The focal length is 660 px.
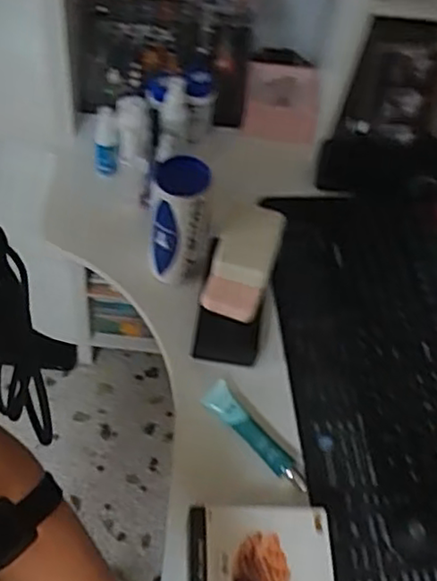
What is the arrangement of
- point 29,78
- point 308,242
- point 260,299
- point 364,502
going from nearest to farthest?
point 364,502
point 260,299
point 308,242
point 29,78

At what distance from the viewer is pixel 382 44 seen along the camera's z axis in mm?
974

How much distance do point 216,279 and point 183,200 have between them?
11.0cm

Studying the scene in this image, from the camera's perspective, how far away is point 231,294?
819mm

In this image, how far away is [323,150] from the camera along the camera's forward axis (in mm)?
1040

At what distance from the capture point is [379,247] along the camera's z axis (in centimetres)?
95.0

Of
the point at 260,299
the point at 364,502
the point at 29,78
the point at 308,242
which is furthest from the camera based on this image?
the point at 29,78

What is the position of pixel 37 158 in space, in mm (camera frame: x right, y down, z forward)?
(-328, -235, 1181)

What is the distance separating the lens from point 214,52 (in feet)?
3.457

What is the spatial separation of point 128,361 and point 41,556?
48.40 inches

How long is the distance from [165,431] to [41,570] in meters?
1.157

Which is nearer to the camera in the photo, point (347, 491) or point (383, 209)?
point (347, 491)

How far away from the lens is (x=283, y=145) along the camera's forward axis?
1059mm

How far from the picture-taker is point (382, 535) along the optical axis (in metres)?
0.731

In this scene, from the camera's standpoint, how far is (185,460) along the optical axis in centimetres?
78.5

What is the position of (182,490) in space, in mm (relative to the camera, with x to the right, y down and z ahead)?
(-43, 238, 761)

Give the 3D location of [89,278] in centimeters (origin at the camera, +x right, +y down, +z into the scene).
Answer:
(-27.3, -2.3, 137.5)

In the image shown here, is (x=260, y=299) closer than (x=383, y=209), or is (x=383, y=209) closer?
(x=260, y=299)

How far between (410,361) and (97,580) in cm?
51.5

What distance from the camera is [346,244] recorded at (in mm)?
947

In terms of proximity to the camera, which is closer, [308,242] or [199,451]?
[199,451]

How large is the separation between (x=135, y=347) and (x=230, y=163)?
2.149 feet

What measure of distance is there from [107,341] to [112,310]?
0.120m
